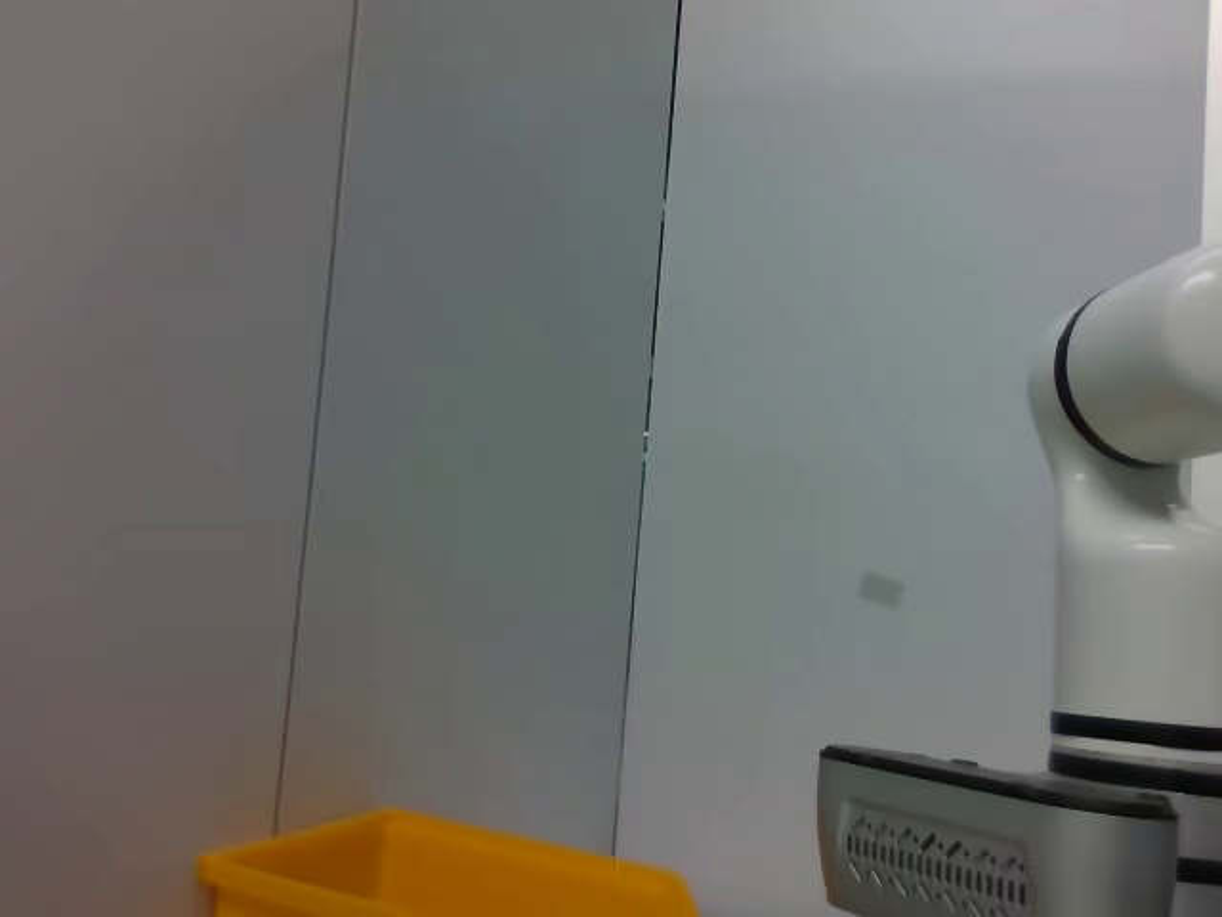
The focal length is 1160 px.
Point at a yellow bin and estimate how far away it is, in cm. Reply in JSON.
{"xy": [384, 864], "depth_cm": 63.6}
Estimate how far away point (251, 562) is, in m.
0.558
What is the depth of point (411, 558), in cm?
67.4
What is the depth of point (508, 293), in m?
0.761
